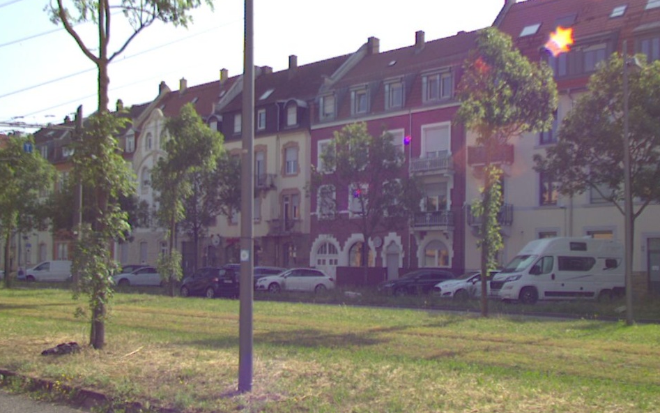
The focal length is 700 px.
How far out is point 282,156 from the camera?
50.8 m

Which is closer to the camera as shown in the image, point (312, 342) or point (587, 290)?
point (312, 342)

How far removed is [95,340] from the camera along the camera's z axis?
1046cm

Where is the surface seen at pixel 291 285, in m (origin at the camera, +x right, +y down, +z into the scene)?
(-2.00, 3.95, 35.61)

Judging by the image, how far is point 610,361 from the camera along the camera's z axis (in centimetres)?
935

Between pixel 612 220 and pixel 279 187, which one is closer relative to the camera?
pixel 612 220

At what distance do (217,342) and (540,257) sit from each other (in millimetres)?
19665

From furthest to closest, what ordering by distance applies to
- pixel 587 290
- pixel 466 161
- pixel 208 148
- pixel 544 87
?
pixel 466 161 → pixel 587 290 → pixel 208 148 → pixel 544 87

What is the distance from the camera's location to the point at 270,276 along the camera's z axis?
35490mm

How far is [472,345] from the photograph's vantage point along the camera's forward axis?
11.3 m

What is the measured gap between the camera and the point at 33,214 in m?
59.4

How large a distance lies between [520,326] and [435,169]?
27.2m

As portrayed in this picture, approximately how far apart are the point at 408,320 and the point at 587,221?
23.8 m

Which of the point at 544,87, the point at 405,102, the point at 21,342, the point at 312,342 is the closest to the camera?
the point at 21,342

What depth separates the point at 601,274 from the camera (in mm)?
28134

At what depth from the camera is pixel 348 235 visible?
1834 inches

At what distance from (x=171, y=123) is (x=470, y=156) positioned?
97.3 ft

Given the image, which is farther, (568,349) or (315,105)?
(315,105)

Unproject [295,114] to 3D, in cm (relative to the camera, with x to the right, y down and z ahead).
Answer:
(-257, -647, 5067)

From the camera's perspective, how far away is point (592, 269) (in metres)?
28.1

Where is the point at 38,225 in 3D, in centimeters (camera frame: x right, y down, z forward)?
(-2593, 167, 6062)

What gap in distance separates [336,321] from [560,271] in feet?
48.4

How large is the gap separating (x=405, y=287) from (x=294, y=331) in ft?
61.9
